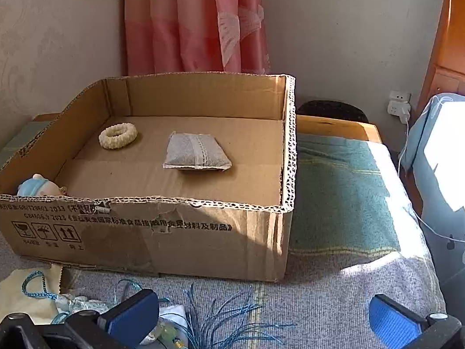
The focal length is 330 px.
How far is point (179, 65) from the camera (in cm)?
73.5
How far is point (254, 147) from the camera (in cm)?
35.4
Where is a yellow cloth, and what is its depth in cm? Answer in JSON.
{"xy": [8, 298], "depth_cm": 20.1}
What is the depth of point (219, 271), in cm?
23.3
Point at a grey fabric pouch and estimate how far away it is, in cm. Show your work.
Position in the image: (189, 150)
Edge pixels: (167, 149), (224, 152)
Apparent size = √((224 - 167)² + (152 - 149)²) = 57 px
True size ≈ 5.4 cm
Depth = focal length × true size / apparent size = 330 × 5.4 / 57 = 31.3 cm
